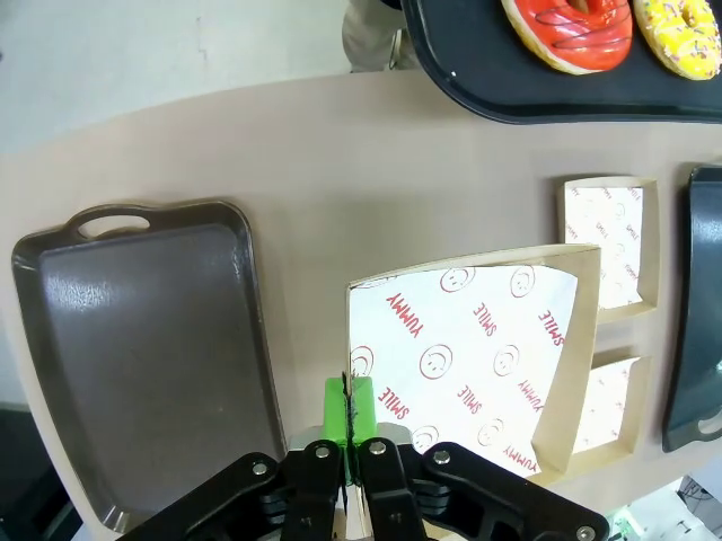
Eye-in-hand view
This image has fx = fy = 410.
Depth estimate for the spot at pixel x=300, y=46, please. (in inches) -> ~43.6 inches.
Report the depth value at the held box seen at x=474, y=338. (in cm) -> ~16.9 centimeters.
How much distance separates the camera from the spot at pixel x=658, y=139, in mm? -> ~367 millimeters.
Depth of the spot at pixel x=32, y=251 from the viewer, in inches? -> ~13.5 inches.
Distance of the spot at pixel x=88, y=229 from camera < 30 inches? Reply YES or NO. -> YES.
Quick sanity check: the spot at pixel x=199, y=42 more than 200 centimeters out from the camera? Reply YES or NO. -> NO.
